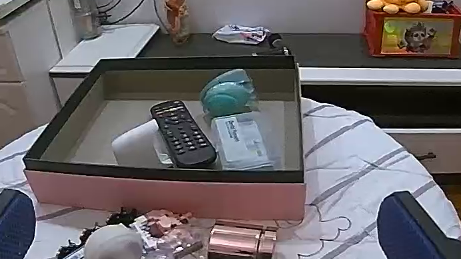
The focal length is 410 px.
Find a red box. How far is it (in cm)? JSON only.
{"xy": [412, 35], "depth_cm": 122.2}
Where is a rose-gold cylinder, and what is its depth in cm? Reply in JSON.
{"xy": [238, 249], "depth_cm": 29.8}
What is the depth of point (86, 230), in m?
0.355
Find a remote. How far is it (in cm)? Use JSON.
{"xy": [190, 150], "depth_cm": 43.7}
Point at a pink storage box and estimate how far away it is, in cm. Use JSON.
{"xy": [72, 168], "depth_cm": 38.1}
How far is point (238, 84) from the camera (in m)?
0.500
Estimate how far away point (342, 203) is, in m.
0.368
